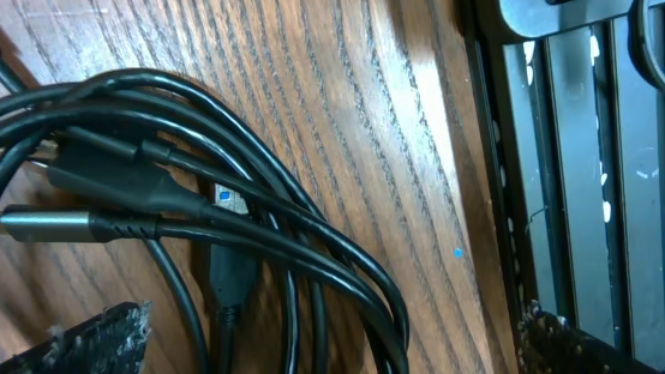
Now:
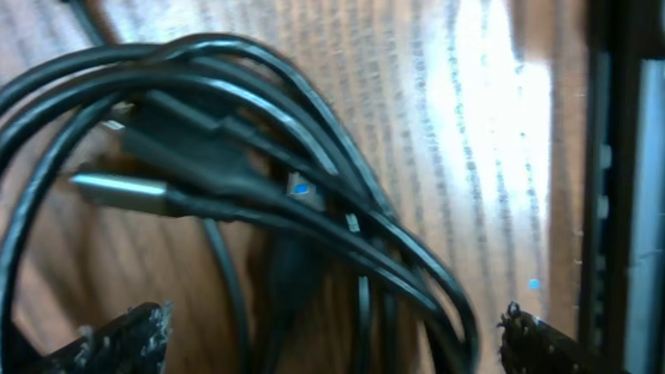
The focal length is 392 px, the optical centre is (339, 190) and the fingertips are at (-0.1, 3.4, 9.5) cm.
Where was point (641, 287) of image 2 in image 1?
[540, 240]
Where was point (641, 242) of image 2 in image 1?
[532, 202]
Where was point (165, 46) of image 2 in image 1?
[79, 85]
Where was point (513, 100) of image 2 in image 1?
[406, 91]
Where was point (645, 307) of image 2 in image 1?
[548, 257]
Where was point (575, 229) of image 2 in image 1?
[486, 198]
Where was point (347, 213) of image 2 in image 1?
[269, 213]
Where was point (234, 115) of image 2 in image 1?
[151, 139]
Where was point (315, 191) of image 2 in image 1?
[236, 197]
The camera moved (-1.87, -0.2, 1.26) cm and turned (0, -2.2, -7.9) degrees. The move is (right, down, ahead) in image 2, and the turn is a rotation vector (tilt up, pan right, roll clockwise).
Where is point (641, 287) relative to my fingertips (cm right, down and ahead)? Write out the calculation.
In image 1: (540, 240)
Lens distortion: small
Corrected for the turn = (540, 240) rotated by (0, 2.2, 7.9) degrees = (550, 270)
Parallax in x = 550 - 641 = -91 px
Pixels from centre = 550 - 339 = 211 px
Depth = (focal length × move right - pixels from centre × move ahead) / parallax = (392 × (-1.87) - 211 × 1.26) / (-91) = (-733.04 - 265.86) / (-91) = -998.9 / (-91) = 11.0 cm
Right of the camera = (x - centre x) × depth / focal length = (641 - 339) × 11.0 / 392 = 8.5 cm
Down from the camera = (y - centre y) × depth / focal length = (287 - 190) × 11.0 / 392 = 2.7 cm
Offset = (right, down, depth) - fingertips = (8.5, 2.7, 11.0) - (-0.1, 3.4, 9.5) = (8.6, -0.7, 1.5) cm
Between the fingers? no
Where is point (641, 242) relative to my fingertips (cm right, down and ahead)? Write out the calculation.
In image 1: (532, 202)
Lens distortion: small
Corrected for the turn = (532, 202) rotated by (0, 2.2, 7.9) degrees = (547, 230)
Parallax in x = 547 - 641 = -94 px
Pixels from centre = 547 - 339 = 208 px
Depth = (focal length × move right - pixels from centre × move ahead) / parallax = (392 × (-1.87) - 208 × 1.26) / (-94) = (-733.04 - 262.08) / (-94) = -995.12 / (-94) = 10.6 cm
Right of the camera = (x - centre x) × depth / focal length = (641 - 339) × 10.6 / 392 = 8.2 cm
Down from the camera = (y - centre y) × depth / focal length = (242 - 190) × 10.6 / 392 = 1.4 cm
Offset = (right, down, depth) - fingertips = (8.2, 1.4, 10.6) - (-0.1, 3.4, 9.5) = (8.3, -2.0, 1.1) cm
Between the fingers? no
